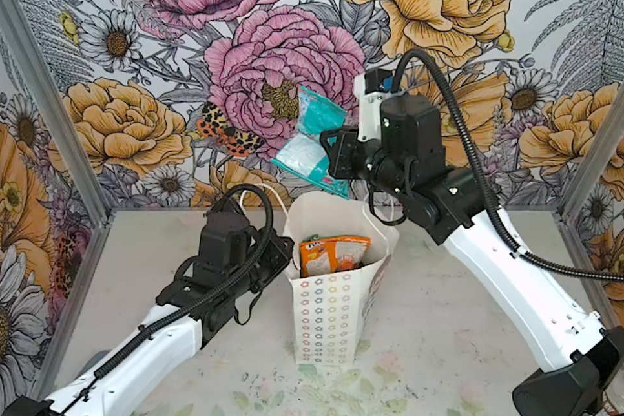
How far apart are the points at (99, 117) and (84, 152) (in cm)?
11.2
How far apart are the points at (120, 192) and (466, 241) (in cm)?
97.3
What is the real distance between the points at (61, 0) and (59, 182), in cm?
38.1
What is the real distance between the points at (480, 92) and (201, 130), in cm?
60.9
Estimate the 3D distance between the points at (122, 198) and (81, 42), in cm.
41.2
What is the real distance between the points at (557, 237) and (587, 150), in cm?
21.4
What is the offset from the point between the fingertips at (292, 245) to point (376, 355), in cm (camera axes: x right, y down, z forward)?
16.0, 21.6, 13.9
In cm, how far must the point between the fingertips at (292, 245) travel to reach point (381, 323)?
30.7
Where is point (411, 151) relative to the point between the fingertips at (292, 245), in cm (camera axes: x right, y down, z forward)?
14.9, -10.3, -27.5
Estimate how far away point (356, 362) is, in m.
0.97
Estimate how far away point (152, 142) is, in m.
1.13
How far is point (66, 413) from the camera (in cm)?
44.6
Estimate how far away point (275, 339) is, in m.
1.00
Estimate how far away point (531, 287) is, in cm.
51.5
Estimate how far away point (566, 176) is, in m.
1.21
